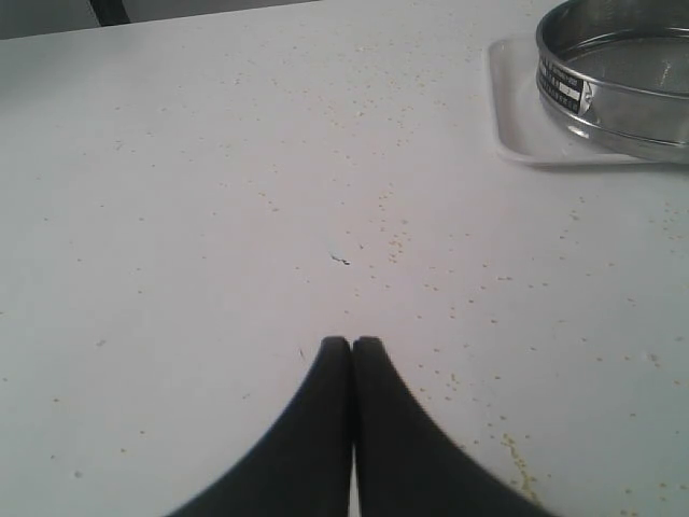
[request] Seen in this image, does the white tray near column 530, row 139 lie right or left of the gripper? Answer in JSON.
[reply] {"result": "right"}
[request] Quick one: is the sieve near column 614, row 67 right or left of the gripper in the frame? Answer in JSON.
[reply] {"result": "right"}
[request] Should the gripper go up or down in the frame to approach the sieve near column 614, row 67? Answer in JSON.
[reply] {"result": "up"}
